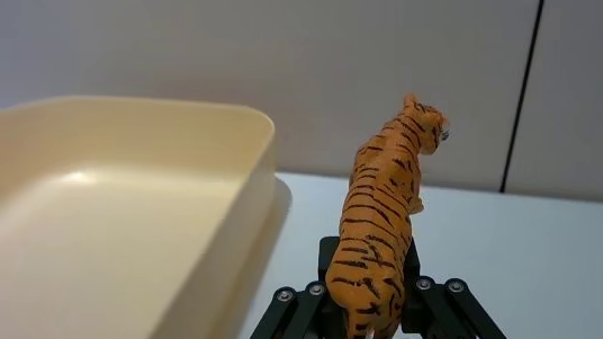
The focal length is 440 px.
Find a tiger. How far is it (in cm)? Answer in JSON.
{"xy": [384, 213], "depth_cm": 15.2}
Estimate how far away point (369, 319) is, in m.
0.14
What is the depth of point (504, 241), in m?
0.37
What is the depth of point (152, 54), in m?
0.41
